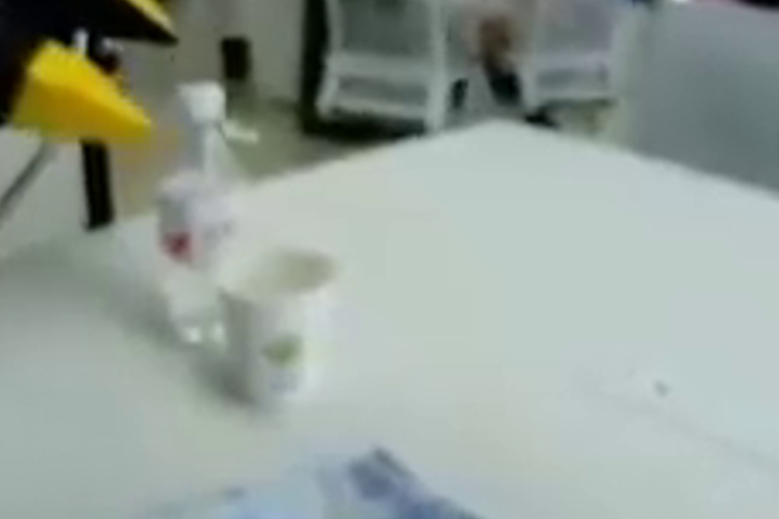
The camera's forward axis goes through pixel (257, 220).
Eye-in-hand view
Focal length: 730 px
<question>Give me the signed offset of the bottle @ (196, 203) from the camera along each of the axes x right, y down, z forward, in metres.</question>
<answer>(-0.058, -0.013, 0.469)</answer>
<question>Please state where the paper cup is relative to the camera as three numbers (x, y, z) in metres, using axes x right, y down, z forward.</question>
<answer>(-0.005, 0.044, 0.443)</answer>
